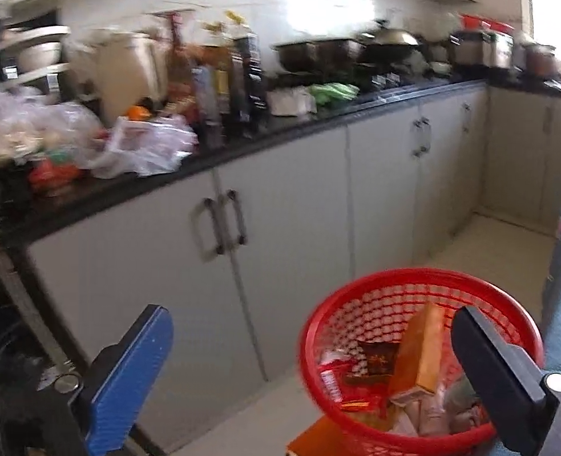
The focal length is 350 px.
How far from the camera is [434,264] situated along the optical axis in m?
1.451

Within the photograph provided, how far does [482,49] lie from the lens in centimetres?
136.2

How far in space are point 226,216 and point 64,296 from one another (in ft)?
1.223

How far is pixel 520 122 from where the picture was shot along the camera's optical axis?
1.395 m

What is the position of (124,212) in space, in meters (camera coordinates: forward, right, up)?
(0.583, -0.280, 0.024)

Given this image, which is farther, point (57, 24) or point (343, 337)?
point (57, 24)

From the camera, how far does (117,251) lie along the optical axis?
0.597 m

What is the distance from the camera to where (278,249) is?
85.8 cm

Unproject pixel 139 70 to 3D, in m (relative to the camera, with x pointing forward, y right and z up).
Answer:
(0.735, -0.347, 0.370)

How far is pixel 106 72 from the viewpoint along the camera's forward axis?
2.355 feet

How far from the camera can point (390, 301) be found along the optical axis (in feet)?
1.163

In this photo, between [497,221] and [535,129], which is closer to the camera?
[535,129]

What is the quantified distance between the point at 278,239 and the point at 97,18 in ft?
2.836

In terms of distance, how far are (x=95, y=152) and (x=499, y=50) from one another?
1802 mm

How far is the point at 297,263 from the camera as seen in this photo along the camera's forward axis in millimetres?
919

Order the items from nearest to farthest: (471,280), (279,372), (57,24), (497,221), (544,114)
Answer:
1. (471,280)
2. (57,24)
3. (279,372)
4. (544,114)
5. (497,221)

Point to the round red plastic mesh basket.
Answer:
(422, 366)

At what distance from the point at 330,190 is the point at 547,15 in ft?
6.457
